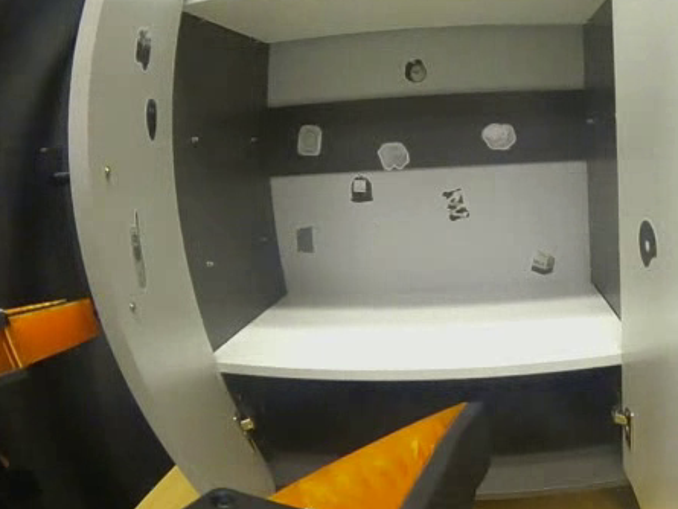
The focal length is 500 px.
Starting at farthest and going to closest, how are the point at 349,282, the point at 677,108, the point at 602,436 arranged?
the point at 349,282
the point at 602,436
the point at 677,108

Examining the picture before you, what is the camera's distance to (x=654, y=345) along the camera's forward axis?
19.6 cm

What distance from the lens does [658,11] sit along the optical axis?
0.141 meters

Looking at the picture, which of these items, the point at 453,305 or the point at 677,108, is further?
the point at 453,305

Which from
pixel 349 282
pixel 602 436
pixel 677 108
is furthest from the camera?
pixel 349 282

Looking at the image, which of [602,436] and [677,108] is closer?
[677,108]

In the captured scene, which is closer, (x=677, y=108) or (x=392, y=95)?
(x=677, y=108)

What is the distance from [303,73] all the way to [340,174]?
10.1cm

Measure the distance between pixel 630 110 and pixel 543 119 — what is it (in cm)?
16.8

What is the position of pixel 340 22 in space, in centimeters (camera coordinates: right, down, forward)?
(-1.6, -19.5, 34.4)

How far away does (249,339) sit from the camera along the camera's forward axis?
37.0 centimetres

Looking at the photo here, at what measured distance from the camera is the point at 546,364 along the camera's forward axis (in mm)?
272

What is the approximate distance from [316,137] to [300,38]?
96 mm

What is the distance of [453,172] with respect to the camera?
15.46 inches

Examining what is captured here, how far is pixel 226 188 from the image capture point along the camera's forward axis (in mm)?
372

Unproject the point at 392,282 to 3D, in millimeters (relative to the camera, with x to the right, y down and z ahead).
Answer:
(47, 27, 430)

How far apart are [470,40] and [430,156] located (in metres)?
0.115

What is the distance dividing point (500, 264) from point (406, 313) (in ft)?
0.324

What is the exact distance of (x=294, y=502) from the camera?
4.00 inches

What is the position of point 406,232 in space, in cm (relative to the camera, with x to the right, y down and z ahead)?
(5.8, -2.1, 41.4)

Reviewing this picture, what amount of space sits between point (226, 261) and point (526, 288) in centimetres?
25.1

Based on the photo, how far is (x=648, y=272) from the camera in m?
0.196

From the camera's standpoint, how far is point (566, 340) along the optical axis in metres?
0.291
